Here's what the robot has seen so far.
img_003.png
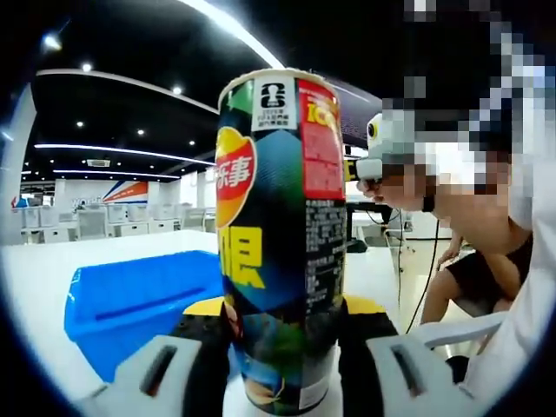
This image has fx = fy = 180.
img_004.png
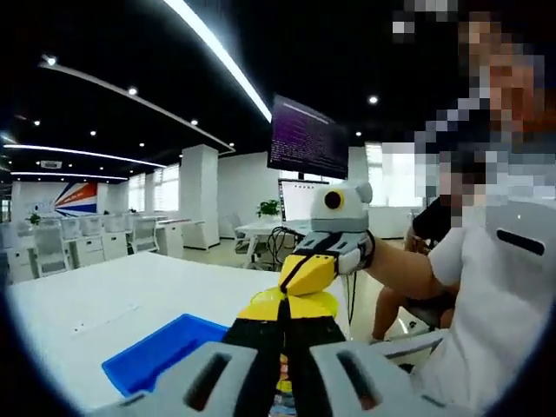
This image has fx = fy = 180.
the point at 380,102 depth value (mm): 2583
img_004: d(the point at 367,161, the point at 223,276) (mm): 4291
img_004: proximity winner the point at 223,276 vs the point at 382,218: point at 223,276
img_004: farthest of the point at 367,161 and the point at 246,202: point at 246,202
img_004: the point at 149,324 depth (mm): 293
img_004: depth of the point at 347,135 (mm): 1046
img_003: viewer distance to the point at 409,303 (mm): 1228
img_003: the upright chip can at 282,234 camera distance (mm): 67
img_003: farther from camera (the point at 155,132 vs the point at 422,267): point at 155,132
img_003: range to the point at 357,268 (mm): 398
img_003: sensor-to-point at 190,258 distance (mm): 268
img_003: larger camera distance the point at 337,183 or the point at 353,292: point at 353,292
